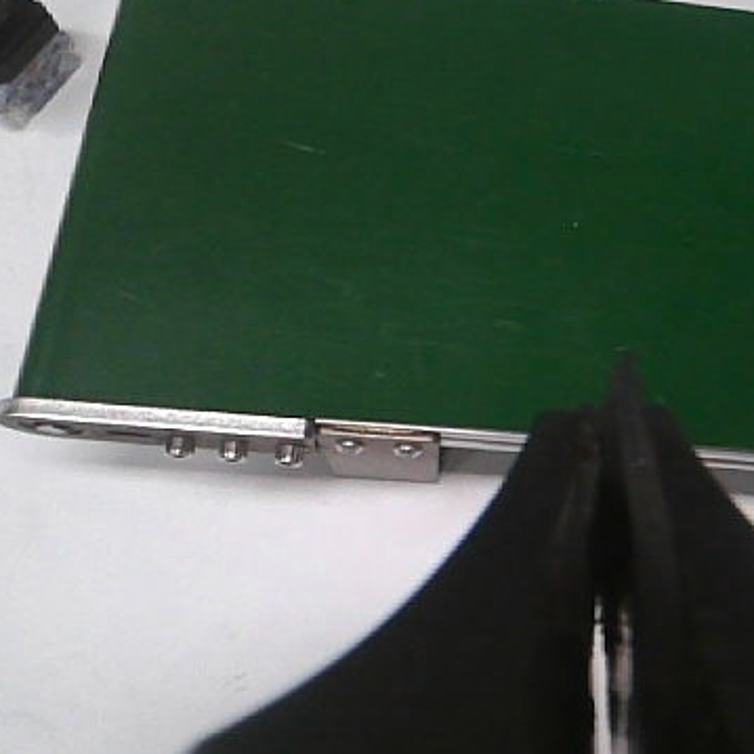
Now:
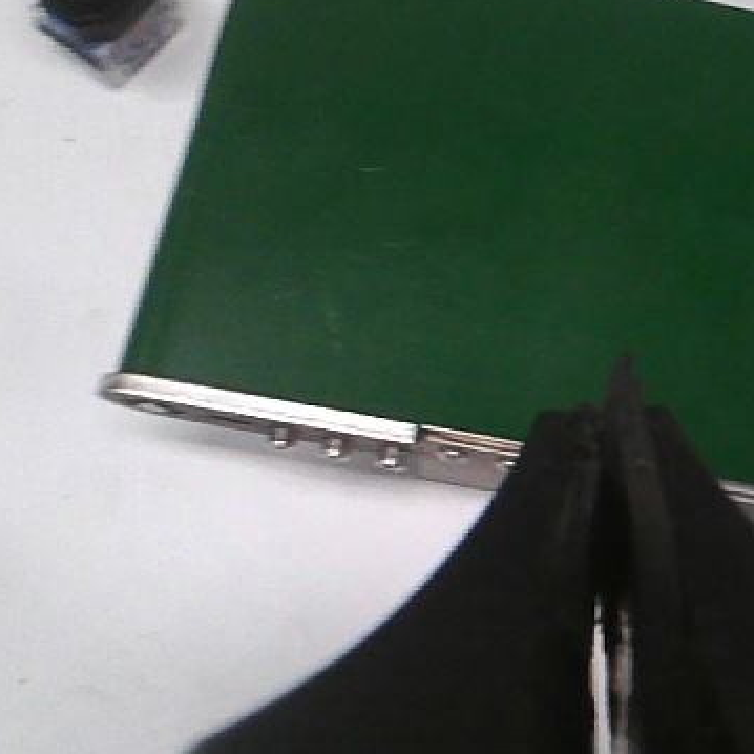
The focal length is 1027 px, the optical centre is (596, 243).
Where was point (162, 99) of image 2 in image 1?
[63, 135]
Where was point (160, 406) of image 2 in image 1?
[58, 426]
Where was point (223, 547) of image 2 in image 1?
[153, 564]
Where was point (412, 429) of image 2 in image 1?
[304, 424]
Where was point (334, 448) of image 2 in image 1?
[232, 451]
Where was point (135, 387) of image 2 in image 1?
[32, 410]
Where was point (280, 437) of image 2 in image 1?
[177, 446]
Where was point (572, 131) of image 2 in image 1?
[457, 126]
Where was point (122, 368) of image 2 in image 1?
[19, 393]
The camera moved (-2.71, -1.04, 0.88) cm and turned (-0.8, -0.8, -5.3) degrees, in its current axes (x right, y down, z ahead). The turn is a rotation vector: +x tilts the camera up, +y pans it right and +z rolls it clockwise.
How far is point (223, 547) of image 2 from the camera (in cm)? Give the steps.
Match in image 1: (153, 564)
Lens distortion: small
With the camera's turn undone = (153, 564) rotated by (0.8, 0.8, 5.3) degrees = (145, 505)
Shift in x = 145 - 223 = -78 px
Pixels from centre = 145 - 596 = -451 px
Depth = (focal length · move right - pixels from centre · move ahead) / shift = (1027 · (-2.71) - (-451) · 0.88) / (-78) = (-2783.17 - (-396.88)) / (-78) = -2386.29 / (-78) = 30.6 cm
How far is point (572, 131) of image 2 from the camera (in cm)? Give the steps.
Match in image 1: (457, 126)
Lens distortion: small
With the camera's turn undone = (457, 126) rotated by (0.8, 0.8, 5.3) degrees = (483, 100)
Shift in x = 483 - 572 = -89 px
Pixels from centre = 483 - 596 = -113 px
Depth = (focal length · move right - pixels from centre · move ahead) / shift = (1027 · (-2.71) - (-113) · 0.88) / (-89) = (-2783.17 - (-99.44)) / (-89) = -2683.73 / (-89) = 30.2 cm
